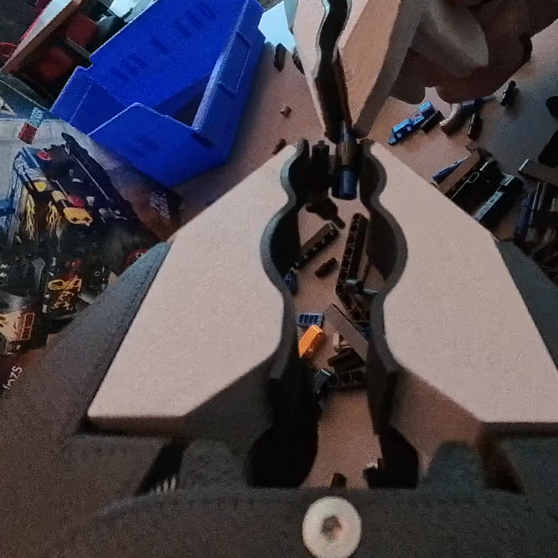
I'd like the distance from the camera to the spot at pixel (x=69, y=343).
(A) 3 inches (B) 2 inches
(A)
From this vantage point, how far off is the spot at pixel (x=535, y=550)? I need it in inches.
2 inches
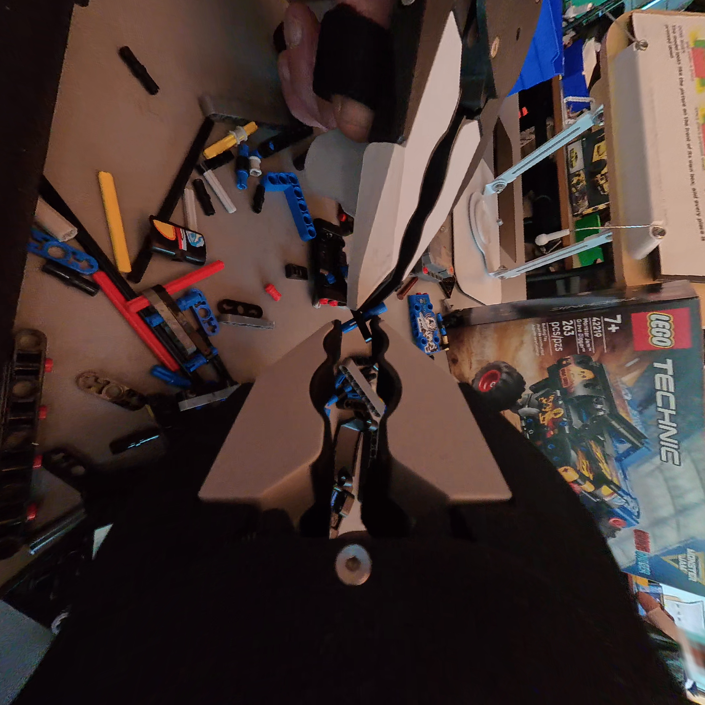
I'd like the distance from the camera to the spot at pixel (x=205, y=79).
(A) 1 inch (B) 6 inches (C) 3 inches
(B)
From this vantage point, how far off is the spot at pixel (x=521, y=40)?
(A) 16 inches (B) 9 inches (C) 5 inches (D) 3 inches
(C)
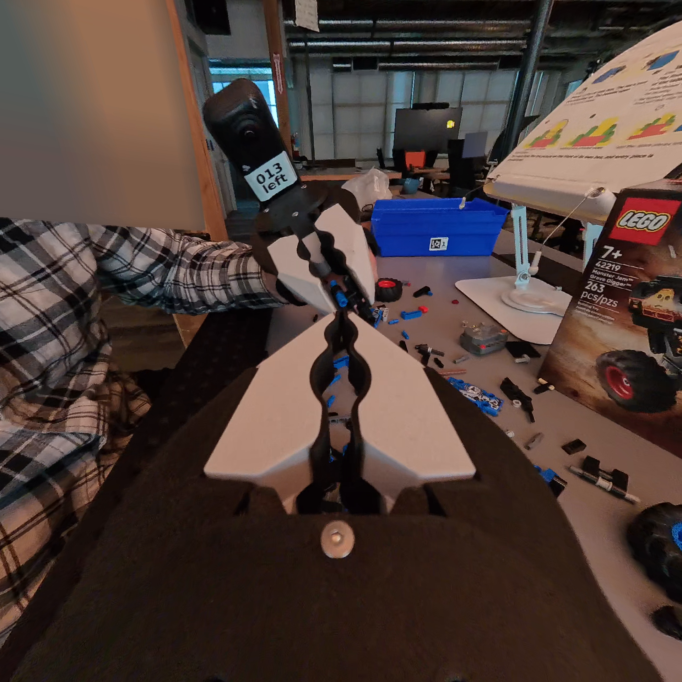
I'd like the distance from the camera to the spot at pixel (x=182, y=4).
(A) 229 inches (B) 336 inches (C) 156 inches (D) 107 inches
(C)
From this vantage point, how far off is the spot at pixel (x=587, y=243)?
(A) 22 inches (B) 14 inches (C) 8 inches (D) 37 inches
(B)
